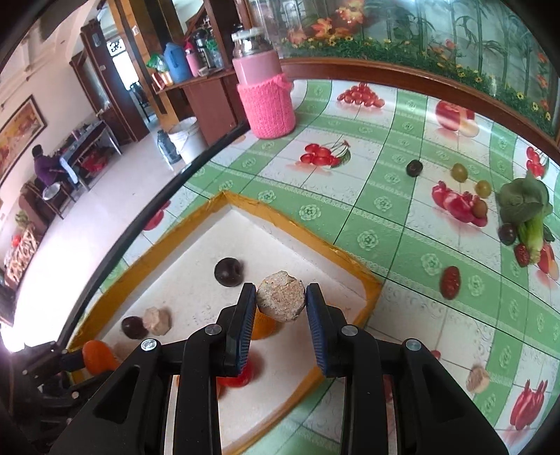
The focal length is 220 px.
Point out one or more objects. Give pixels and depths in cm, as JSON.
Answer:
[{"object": "table", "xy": [385, 224], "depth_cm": 19.7}, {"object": "pink knitted-sleeve jar", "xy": [268, 102], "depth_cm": 27.2}]

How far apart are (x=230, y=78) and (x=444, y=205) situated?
51.56 inches

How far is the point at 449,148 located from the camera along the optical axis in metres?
0.245

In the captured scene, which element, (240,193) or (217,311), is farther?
(240,193)

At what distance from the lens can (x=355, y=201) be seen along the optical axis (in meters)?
0.221

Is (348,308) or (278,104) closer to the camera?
(348,308)

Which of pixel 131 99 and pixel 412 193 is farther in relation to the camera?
pixel 131 99

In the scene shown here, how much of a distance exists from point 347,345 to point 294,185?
0.679ft

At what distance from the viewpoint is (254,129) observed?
32.5 cm

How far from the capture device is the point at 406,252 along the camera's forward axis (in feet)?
0.576

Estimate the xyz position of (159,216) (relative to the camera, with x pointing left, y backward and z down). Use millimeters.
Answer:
(168, -272, -25)

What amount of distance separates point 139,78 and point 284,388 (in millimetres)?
2464

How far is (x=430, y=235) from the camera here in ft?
0.587

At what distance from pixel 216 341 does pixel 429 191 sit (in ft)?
0.867

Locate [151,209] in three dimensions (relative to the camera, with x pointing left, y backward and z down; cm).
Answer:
(18.7, -27.8, -3.6)

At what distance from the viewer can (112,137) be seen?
248.6cm

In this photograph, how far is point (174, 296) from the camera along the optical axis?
7.66 inches

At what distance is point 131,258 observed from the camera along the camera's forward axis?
240 millimetres
